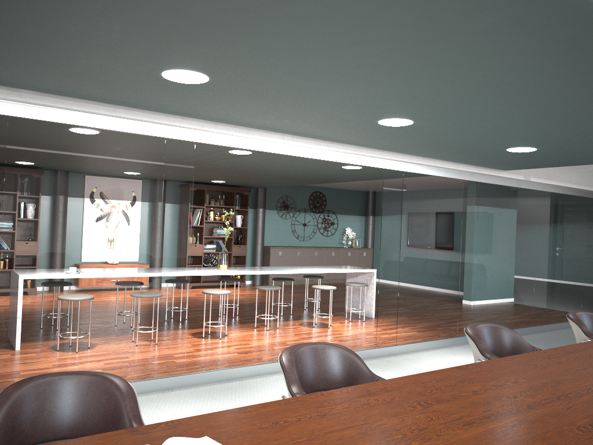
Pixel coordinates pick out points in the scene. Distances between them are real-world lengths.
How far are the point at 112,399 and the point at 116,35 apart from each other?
1.47 m

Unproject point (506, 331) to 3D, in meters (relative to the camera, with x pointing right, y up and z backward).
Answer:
(1.18, -0.62, -2.90)

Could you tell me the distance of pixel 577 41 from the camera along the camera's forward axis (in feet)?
6.60

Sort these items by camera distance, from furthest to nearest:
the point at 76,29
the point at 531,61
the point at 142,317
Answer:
the point at 142,317 → the point at 531,61 → the point at 76,29

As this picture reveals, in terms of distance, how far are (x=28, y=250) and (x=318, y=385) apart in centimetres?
221

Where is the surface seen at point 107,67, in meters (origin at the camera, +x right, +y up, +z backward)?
(-0.97, 0.79, -2.63)

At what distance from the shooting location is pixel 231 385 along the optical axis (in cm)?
401

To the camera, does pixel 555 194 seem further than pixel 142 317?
Yes

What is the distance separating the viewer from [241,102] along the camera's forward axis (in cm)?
325

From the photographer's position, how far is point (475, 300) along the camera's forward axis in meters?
6.01

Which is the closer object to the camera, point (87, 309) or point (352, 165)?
point (87, 309)

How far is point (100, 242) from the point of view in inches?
140

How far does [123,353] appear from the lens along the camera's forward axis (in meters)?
3.66

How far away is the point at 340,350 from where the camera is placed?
2.21 m

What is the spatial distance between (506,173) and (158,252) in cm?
433

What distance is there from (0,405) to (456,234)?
200 inches

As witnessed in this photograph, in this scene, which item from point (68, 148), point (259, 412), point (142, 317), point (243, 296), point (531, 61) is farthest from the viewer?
point (243, 296)

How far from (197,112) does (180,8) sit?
1.77 m

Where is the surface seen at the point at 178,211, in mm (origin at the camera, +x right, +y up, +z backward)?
(-894, 81, -3896)

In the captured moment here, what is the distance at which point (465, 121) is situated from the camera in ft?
11.6

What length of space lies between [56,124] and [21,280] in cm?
104

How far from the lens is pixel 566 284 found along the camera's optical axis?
7194mm

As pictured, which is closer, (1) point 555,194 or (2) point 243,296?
(1) point 555,194
